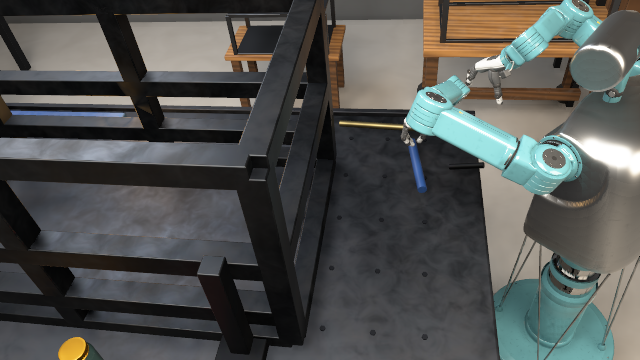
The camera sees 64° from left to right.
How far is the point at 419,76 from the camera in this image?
3.59 meters

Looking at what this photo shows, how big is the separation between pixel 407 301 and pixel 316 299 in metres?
0.24

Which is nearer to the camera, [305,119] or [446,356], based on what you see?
[446,356]

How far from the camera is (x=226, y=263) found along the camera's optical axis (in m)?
1.08

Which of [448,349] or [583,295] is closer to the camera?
[448,349]

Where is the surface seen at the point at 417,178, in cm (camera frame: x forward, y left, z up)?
(166.3, -31.3, 0.5)

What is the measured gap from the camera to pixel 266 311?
47.62 inches

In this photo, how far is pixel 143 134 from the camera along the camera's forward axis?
70.06 inches

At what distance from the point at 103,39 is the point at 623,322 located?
165.45 inches

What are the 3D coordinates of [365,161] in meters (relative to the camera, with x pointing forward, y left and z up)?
(1.779, -0.156, 0.064)

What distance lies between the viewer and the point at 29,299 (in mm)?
1328

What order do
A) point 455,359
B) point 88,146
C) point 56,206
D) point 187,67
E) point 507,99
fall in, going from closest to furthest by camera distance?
point 88,146
point 455,359
point 56,206
point 507,99
point 187,67

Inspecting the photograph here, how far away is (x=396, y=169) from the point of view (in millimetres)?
1738

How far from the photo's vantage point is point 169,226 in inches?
64.66

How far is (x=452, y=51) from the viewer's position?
2579mm

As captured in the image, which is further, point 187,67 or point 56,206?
point 187,67

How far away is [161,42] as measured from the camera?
424.9 centimetres

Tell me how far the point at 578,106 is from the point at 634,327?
1381 mm

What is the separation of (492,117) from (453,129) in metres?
2.12

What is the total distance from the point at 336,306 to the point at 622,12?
3.279 feet

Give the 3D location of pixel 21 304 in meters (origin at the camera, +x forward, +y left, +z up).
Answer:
(1.426, 0.823, -0.343)

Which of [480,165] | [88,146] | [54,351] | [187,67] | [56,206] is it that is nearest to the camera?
[88,146]

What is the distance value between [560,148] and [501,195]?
160.3 centimetres
